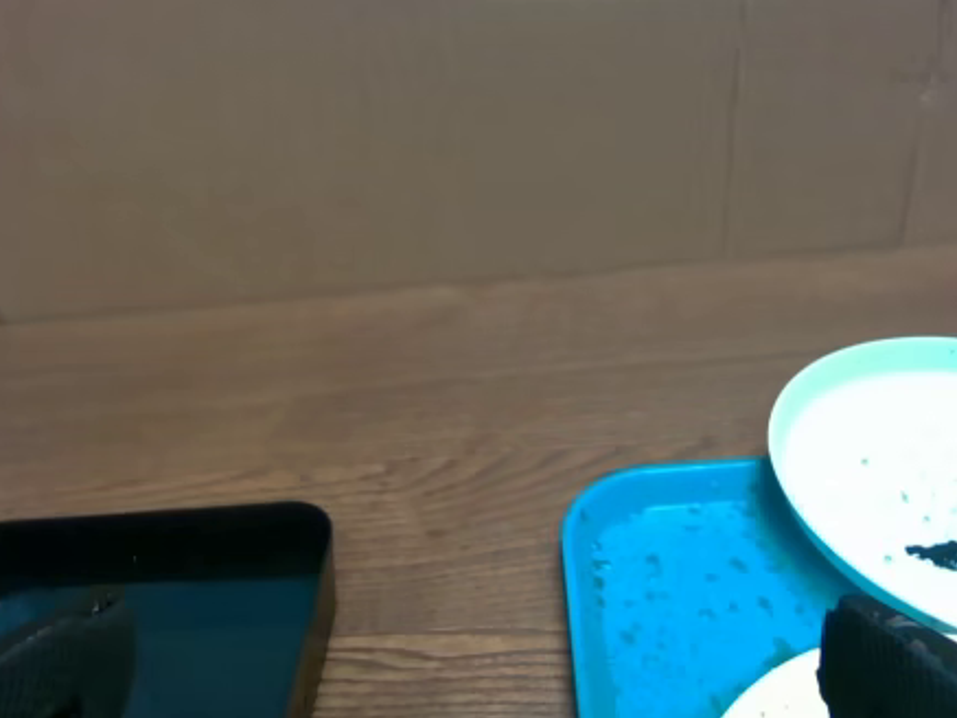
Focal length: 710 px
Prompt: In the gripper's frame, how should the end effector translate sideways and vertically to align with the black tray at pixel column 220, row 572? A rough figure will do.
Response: left by 120 mm, down by 156 mm

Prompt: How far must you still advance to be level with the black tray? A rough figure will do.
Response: about 186 mm

